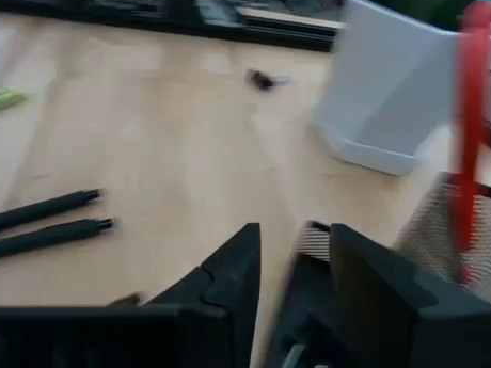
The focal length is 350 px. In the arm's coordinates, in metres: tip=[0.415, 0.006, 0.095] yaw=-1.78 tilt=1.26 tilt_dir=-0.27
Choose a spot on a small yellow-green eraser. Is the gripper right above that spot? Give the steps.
Small yellow-green eraser: at (1, 97)
Going straight down, the gripper lands: below the image
Offset right in the image ≈ -0.221 m
Offset up in the image ≈ 0.196 m
Image right, in the arm's axes = (cos(yaw), sin(yaw)) = (cos(-1.78), sin(-1.78)) = (-0.208, -0.978)
Image up, in the arm's axes = (-sin(yaw), cos(yaw)) = (0.978, -0.208)
Move = offset right * image right + offset up * image up = -0.221 * (-0.208, -0.978) + 0.196 * (0.978, -0.208) = (0.238, 0.175) m
Goal = tip + move = (0.415, 0.006) + (0.238, 0.175) = (0.653, 0.181) m
Distance to move = sqrt(0.238^2 + 0.175^2) = 0.295 m
Lined up (within 0.02 m)? 0.295 >= 0.02, so no
